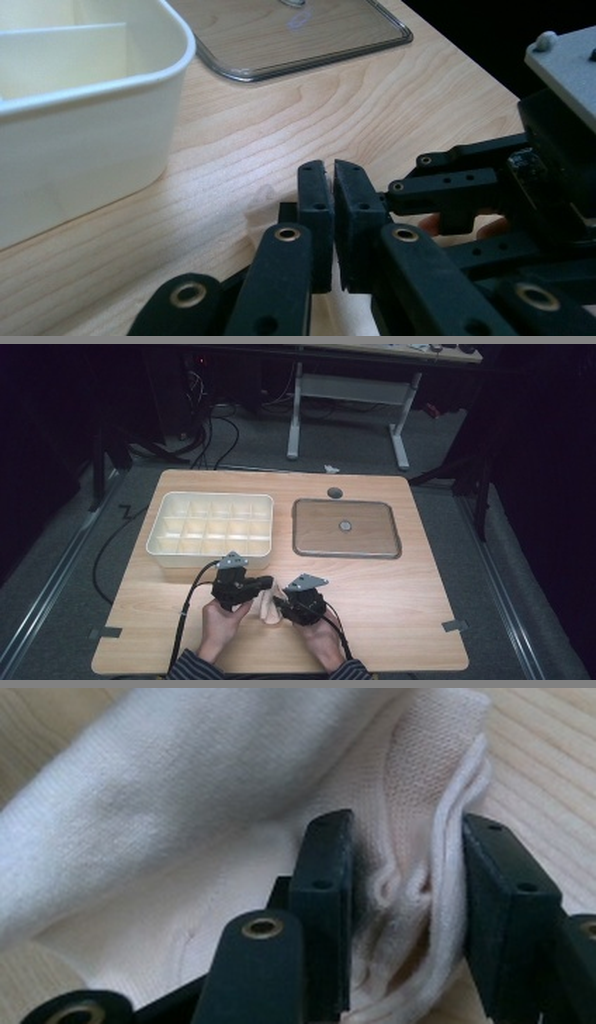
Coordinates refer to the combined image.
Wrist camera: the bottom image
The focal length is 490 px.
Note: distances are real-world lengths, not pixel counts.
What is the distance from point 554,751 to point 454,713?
4.6 centimetres

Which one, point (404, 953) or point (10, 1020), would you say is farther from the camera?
point (10, 1020)

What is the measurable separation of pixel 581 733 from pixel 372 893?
83 mm

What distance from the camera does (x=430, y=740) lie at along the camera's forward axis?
0.097 m

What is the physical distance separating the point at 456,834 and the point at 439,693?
0.030m

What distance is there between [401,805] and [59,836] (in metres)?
0.061

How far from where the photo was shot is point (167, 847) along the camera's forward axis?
3.01 inches

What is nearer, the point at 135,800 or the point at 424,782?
the point at 135,800

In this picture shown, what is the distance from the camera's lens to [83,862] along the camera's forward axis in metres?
0.072

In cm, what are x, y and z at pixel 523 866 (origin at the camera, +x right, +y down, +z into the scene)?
(3.5, 0.2, 7.3)

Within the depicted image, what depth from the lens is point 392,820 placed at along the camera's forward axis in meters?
0.098

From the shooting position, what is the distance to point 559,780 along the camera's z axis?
11.9 cm

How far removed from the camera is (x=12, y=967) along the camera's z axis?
0.127 metres

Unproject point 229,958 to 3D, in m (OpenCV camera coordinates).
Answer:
(-0.008, 0.013, 0.063)

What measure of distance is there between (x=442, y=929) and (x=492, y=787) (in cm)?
5.5

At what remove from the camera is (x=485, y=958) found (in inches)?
2.94

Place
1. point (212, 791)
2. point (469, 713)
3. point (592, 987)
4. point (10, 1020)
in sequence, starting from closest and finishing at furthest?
point (592, 987)
point (212, 791)
point (469, 713)
point (10, 1020)

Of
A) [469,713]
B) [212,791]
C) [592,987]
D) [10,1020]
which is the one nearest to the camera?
[592,987]

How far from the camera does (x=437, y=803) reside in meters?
0.097

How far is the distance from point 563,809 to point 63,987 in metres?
0.128

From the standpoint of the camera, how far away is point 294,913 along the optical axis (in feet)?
0.234

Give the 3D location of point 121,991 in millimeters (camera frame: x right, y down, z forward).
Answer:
(-34, 26, 101)

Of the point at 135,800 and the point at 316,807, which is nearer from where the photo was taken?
the point at 135,800
